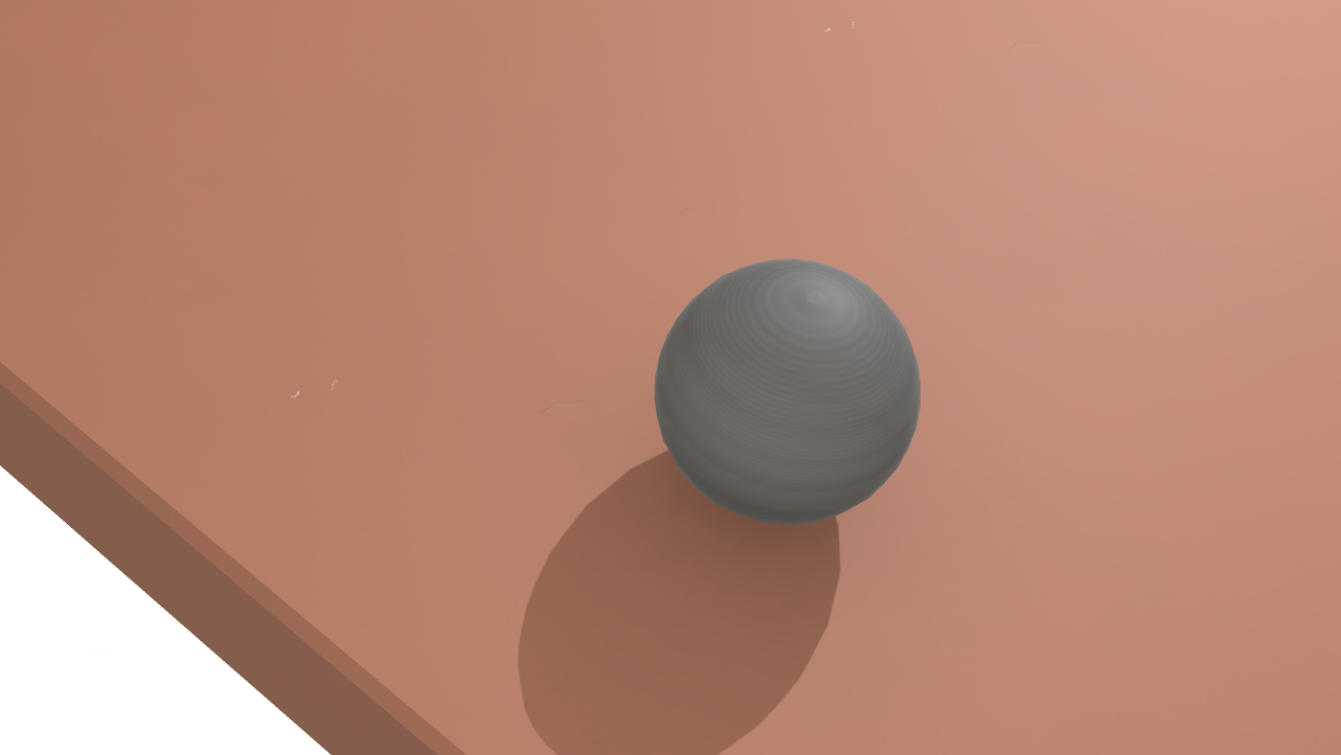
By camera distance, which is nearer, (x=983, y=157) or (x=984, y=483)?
(x=984, y=483)

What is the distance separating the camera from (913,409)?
0.922ft

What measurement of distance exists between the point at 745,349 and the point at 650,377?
4.9 centimetres

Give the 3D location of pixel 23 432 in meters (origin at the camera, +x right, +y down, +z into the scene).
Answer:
(-0.109, 0.009, 0.303)

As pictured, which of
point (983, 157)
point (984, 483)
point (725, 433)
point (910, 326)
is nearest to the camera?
point (725, 433)

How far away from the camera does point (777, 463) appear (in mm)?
272

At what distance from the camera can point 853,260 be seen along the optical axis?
346mm

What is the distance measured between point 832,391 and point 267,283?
110 millimetres

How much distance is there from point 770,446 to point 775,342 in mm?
16

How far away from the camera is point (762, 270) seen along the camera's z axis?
0.923 ft

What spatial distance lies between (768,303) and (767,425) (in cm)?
1.9

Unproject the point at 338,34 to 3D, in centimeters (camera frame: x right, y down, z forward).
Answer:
(-6.8, -7.1, 36.9)

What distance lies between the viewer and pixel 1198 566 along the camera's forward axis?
307mm

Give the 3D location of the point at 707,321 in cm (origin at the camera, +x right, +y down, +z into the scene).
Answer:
(0.6, -0.9, 27.7)

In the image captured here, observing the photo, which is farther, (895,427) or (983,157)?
(983,157)

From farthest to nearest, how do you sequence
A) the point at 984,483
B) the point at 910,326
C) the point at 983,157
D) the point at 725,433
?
the point at 983,157, the point at 910,326, the point at 984,483, the point at 725,433

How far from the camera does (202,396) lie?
30.0 cm

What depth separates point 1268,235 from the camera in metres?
0.370

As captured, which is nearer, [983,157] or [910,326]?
[910,326]

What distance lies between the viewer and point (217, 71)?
356 mm

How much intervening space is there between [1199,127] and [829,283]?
15.0cm

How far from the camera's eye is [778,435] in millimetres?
270
